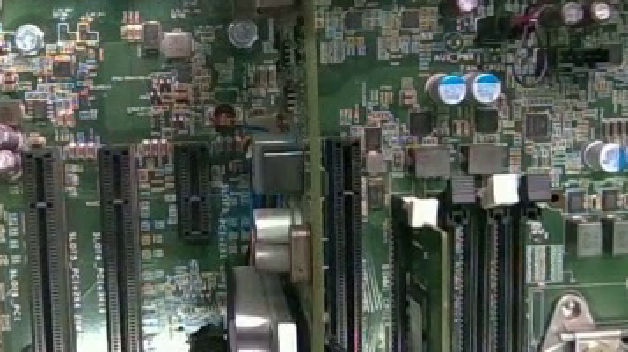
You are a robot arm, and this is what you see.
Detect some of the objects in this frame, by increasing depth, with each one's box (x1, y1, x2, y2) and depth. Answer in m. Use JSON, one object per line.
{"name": "blue capacitor", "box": [466, 72, 503, 106], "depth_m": 0.186}
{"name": "blue capacitor", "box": [426, 74, 468, 106], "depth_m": 0.187}
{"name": "black PCIe slot", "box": [174, 143, 211, 243], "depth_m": 0.188}

